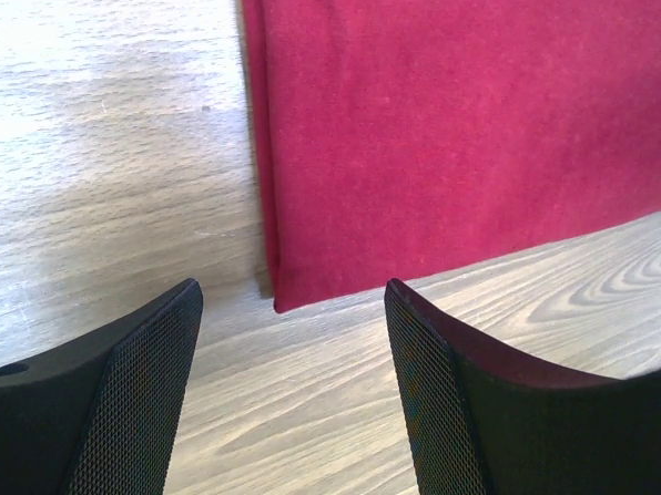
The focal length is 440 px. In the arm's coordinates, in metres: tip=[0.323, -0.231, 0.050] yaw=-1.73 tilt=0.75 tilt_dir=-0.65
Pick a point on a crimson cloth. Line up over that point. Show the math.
Crimson cloth: pixel (457, 113)
Going straight down, the gripper lands at: (260, 262)
Offset right in the picture ≈ 0.090 m
Offset up in the picture ≈ 0.061 m
Picture right, in the arm's axes = (cos(yaw), sin(yaw)) = (cos(-1.73), sin(-1.73)) = (-0.159, -0.987)
Picture up, in the arm's axes = (-sin(yaw), cos(yaw)) = (0.987, -0.159)
Move = offset right × picture right + offset up × picture up = 0.090 × (-0.159, -0.987) + 0.061 × (0.987, -0.159) = (0.046, -0.099) m
Goal = tip + move = (0.323, -0.231) + (0.046, -0.099) = (0.369, -0.330) m
Length of the move = √(0.046² + (-0.099)²) = 0.109 m
Lined up before the move (within 0.02 m)? 0.109 ≥ 0.02, so no
